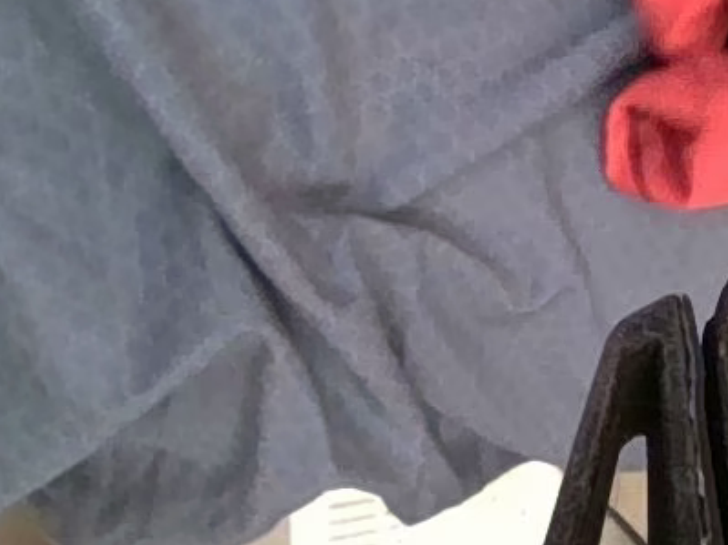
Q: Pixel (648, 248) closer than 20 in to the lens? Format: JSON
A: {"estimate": true}
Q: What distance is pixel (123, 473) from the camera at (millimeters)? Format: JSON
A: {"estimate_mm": 398}
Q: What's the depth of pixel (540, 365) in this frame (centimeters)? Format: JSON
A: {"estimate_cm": 38.8}
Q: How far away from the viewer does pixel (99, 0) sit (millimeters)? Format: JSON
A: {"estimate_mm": 284}
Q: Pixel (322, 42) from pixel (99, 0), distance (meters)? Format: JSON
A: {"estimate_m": 0.059}
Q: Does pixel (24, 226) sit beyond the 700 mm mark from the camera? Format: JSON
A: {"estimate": false}
